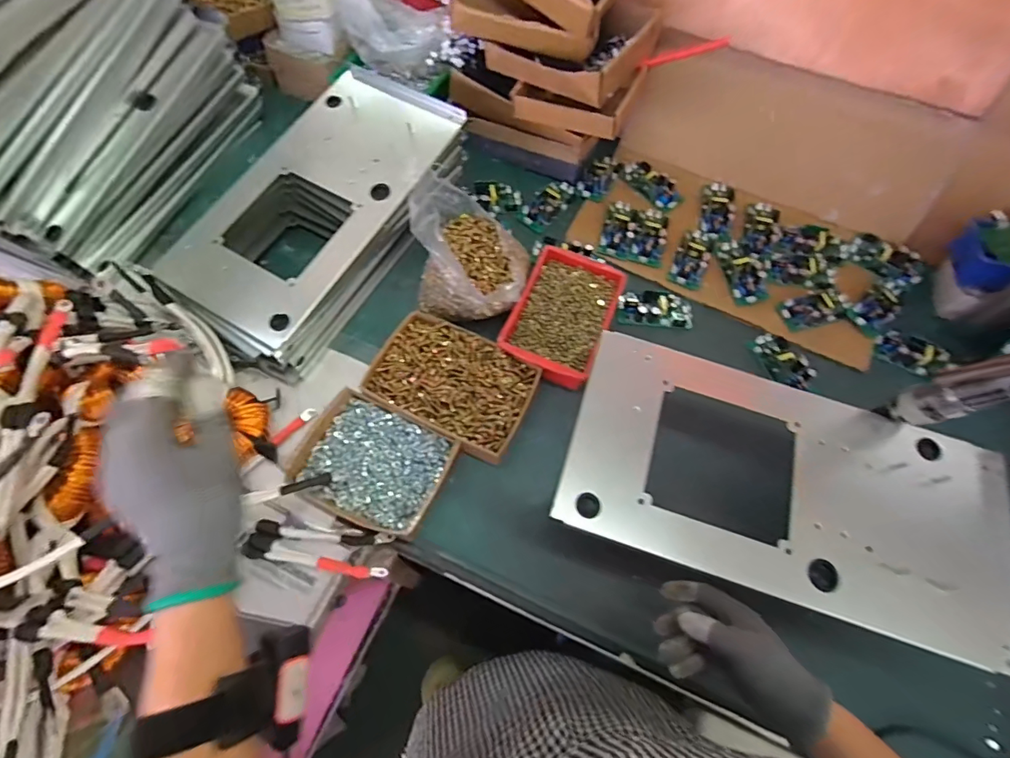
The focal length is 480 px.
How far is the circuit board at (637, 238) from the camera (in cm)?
80.9
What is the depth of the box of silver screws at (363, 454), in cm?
61.4
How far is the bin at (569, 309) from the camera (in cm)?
70.6
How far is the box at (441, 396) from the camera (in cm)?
65.4
